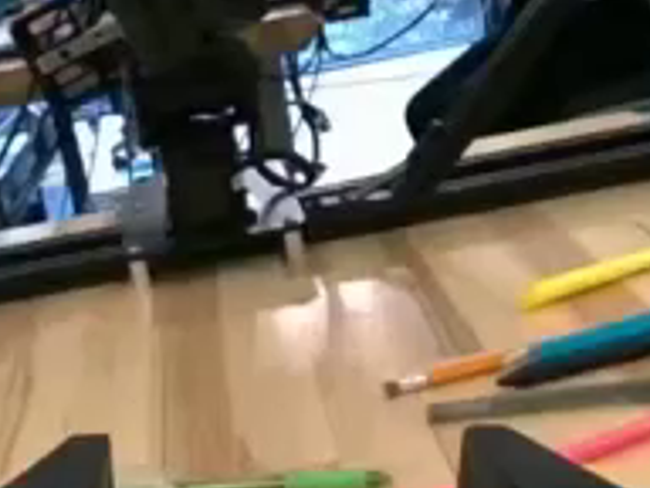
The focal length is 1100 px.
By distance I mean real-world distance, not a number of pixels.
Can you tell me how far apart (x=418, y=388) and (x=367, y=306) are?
11.4 cm

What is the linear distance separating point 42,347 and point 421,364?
0.798 feet

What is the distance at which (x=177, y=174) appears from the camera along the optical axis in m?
0.741

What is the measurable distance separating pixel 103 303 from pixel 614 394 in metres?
0.350

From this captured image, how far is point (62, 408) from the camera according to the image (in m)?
0.572

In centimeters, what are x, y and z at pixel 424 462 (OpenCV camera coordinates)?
(4.1, 9.3, 47.0)

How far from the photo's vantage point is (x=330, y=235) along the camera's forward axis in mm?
769

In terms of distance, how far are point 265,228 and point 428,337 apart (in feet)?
0.632

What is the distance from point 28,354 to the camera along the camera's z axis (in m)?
0.651

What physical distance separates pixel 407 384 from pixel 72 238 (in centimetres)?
36.0

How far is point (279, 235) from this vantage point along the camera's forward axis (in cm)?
74.9

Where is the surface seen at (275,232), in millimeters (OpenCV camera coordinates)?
(-35, -8, 746)

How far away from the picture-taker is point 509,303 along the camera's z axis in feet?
2.032

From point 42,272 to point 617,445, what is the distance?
0.432 m

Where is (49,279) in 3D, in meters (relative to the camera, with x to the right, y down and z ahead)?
(-0.194, 0.025, 0.751)

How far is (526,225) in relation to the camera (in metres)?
0.738

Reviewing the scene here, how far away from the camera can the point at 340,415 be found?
52.0 centimetres

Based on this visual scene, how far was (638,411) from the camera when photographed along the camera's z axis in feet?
1.594
